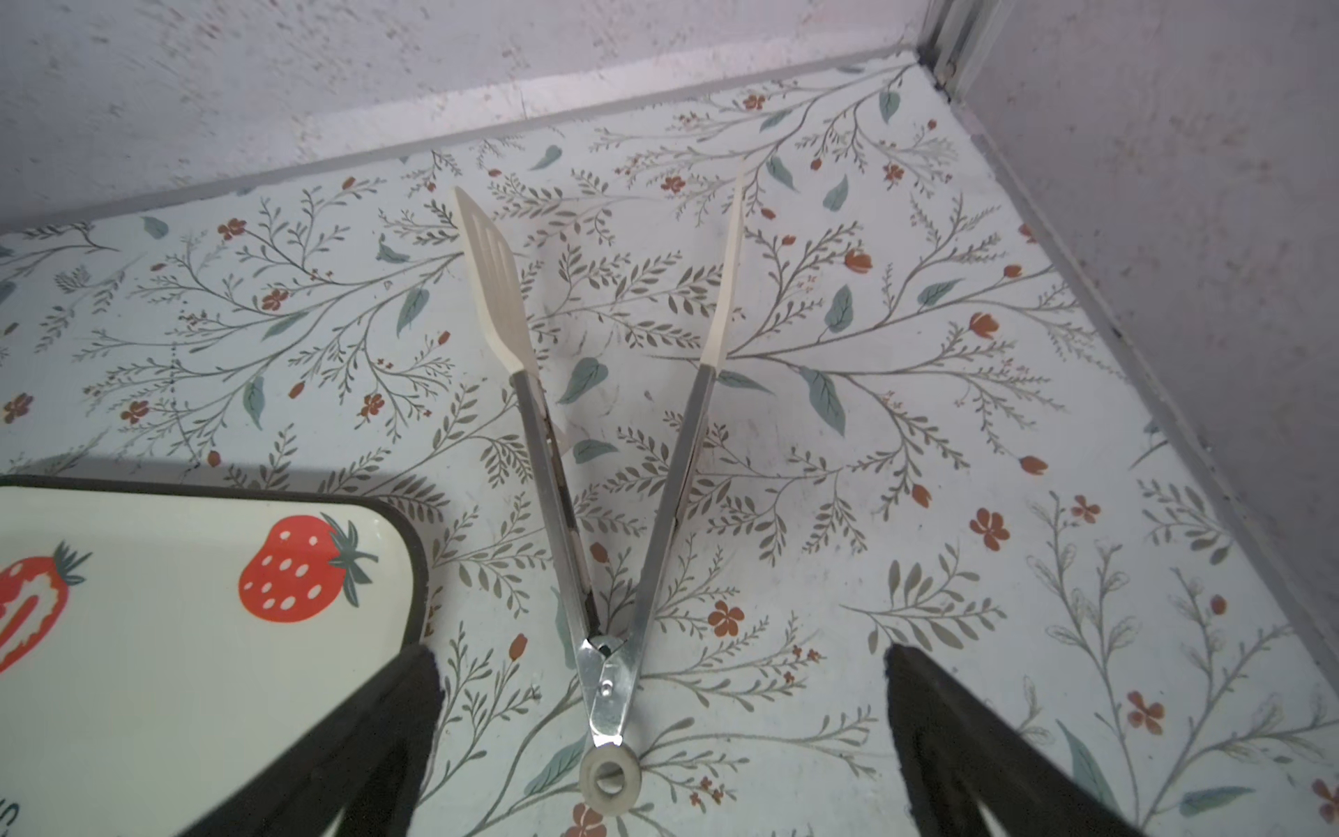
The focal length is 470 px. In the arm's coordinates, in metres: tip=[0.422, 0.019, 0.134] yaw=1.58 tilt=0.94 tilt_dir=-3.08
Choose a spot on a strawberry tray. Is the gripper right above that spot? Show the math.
Strawberry tray: pixel (202, 614)
Where the gripper would land: (686, 673)
Offset right in the image ≈ -0.222 m
Offset up in the image ≈ 0.021 m
Image right, in the arm's axes = (cos(yaw), sin(yaw)) = (cos(1.58), sin(1.58)) = (-0.009, 1.000)
Image up, in the arm's axes = (-sin(yaw), cos(yaw)) = (-1.000, -0.009)
Move = offset right × image right + offset up × image up = -0.222 × (-0.009, 1.000) + 0.021 × (-1.000, -0.009) = (-0.019, -0.222) m
New position = tip + move = (0.422, 0.019) + (-0.019, -0.222) = (0.403, -0.203) m
Distance to move = √((-0.019)² + (-0.222)²) = 0.223 m
Lined up (within 0.02 m)? 0.223 ≥ 0.02, so no
